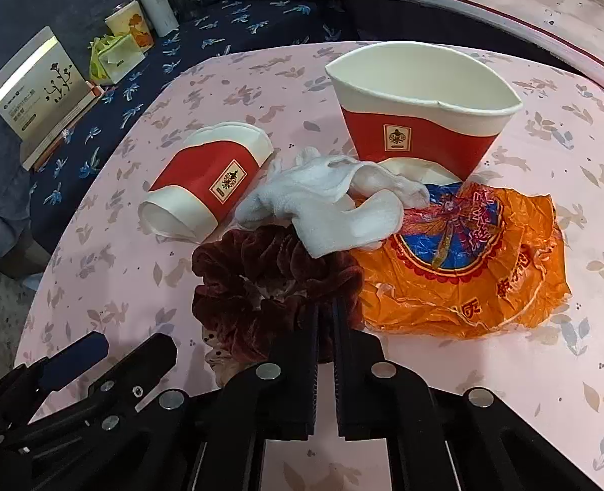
* **camera-to-surface at (x=292, y=50) distance (m):** 0.325
* **range to the surface at (x=206, y=36) (m):** 0.497
* **distance camera to the surface at (x=372, y=400) (m):** 0.071
* **the surface at (x=206, y=36) → the surface at (x=149, y=113) length (m):** 0.278
* **the surface at (x=149, y=113) or the surface at (x=187, y=146) nearer camera:** surface at (x=187, y=146)
* **the surface at (x=304, y=423) distance from viewpoint (m):** 0.065
* **measured depth of the surface at (x=284, y=327) (m):** 0.124
* **Distance (the surface at (x=284, y=327), the surface at (x=304, y=423)) (m):** 0.060
